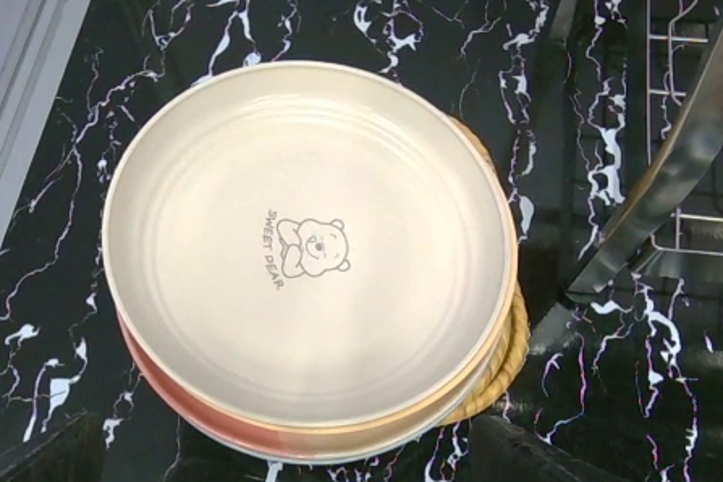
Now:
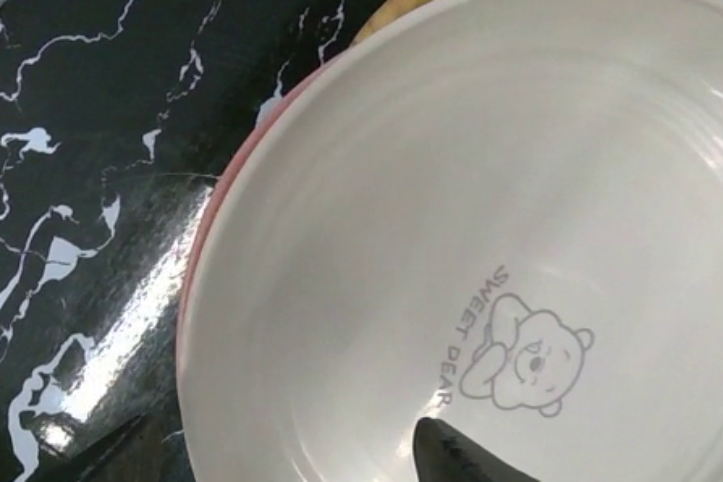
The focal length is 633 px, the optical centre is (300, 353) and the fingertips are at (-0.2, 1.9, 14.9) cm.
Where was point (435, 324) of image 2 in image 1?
[251, 249]
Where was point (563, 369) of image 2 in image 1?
[336, 243]
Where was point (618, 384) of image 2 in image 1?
[371, 235]
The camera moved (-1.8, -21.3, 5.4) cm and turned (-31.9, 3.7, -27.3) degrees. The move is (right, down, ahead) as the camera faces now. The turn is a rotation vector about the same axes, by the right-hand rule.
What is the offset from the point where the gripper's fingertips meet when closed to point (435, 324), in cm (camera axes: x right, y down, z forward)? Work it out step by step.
In image 1: (251, 249)
Lens distortion: small
Corrected for the turn = (251, 249) rotated by (31.9, -3.7, 27.3) degrees = (361, -215)
Parallax in y = -215 - 324 = -539 px
Pixels from centre = -215 - 353 = -568 px
Depth = (focal length × move down - pixels from centre × move ahead) / parallax = (633 × (-21.3) - (-568) × 5.4) / (-539) = (-13482.9 - (-3067.2)) / (-539) = -10415.7 / (-539) = 19.3 cm
Right of the camera = (x - centre x) × depth / focal length = (435 - 300) × 19.3 / 633 = 4.1 cm
Down from the camera = (y - centre y) × depth / focal length = (324 - 353) × 19.3 / 633 = -0.9 cm
From the fingertips = (right, down, depth) - fingertips = (4.1, -0.9, 19.3) - (-0.2, 1.9, 14.9) = (4.3, -2.8, 4.4) cm
Is that point where the fingertips would close? no
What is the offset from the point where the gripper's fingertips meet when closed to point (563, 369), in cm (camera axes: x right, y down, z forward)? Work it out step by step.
In image 1: (336, 243)
Lens distortion: small
Corrected for the turn = (336, 243) rotated by (31.9, -3.7, 27.3) degrees = (461, -160)
Parallax in y = -160 - 369 = -529 px
Pixels from centre = -160 - 353 = -513 px
Depth = (focal length × move down - pixels from centre × move ahead) / parallax = (633 × (-21.3) - (-513) × 5.4) / (-529) = (-13482.9 - (-2770.2)) / (-529) = -10712.7 / (-529) = 20.3 cm
Right of the camera = (x - centre x) × depth / focal length = (563 - 300) × 20.3 / 633 = 8.4 cm
Down from the camera = (y - centre y) × depth / focal length = (369 - 353) × 20.3 / 633 = 0.5 cm
From the fingertips = (right, down, depth) - fingertips = (8.4, 0.5, 20.3) - (-0.2, 1.9, 14.9) = (8.6, -1.4, 5.4) cm
Is that point where the fingertips would close? no
